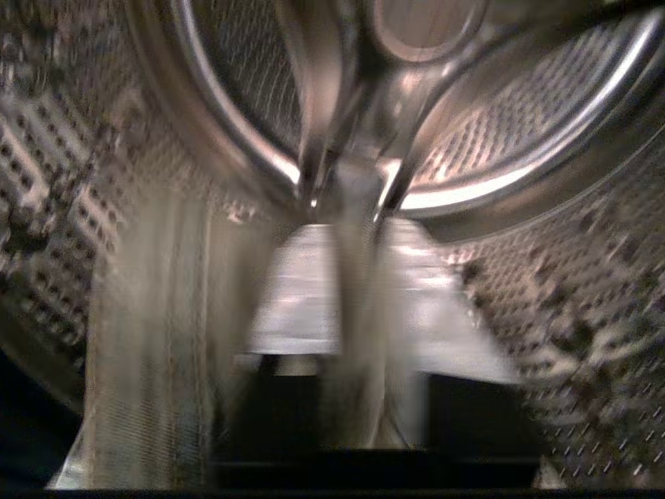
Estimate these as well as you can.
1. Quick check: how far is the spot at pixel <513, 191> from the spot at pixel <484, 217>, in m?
0.044 metres or so.
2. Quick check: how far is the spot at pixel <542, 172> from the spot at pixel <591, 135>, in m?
0.061 metres or so.
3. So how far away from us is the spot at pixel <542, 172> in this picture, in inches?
The camera is 20.6 inches from the spot at pixel <542, 172>.
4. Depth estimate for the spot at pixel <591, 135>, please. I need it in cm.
Estimated at 48.9 centimetres.
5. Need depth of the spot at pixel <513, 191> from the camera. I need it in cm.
It's 54.0 centimetres away.
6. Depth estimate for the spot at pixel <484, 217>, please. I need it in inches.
Looks like 21.7 inches.
